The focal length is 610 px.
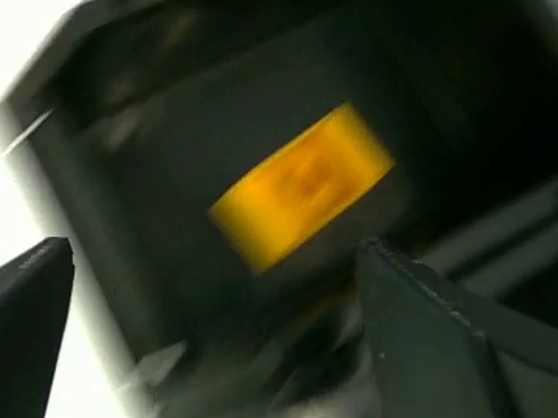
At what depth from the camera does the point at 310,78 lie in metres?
0.26

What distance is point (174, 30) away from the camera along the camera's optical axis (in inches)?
8.08

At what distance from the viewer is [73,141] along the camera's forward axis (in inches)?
7.96

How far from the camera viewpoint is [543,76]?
0.701 ft

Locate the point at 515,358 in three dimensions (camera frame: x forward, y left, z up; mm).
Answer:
(79, -29, -18)

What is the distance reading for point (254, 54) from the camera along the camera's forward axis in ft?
0.85

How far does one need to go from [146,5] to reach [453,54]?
5.05 inches

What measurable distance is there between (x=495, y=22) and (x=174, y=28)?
0.370 ft

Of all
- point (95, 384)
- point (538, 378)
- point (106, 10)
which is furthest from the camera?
point (95, 384)

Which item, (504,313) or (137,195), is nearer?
(504,313)

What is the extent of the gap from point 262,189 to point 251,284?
4.0cm

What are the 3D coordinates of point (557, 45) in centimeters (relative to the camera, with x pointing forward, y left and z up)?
(20.4, -9.0, 5.3)

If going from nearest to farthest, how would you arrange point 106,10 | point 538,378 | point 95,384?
point 538,378 → point 106,10 → point 95,384

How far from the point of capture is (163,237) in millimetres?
241

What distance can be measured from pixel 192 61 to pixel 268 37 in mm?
39

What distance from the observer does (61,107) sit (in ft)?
0.67

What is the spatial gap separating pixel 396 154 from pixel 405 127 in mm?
12

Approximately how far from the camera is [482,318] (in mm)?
97

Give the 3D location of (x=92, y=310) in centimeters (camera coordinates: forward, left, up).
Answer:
(23.4, 7.2, -3.9)

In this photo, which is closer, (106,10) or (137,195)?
(106,10)

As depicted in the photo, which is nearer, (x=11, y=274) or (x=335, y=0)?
(x=11, y=274)

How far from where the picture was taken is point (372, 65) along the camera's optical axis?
0.27m
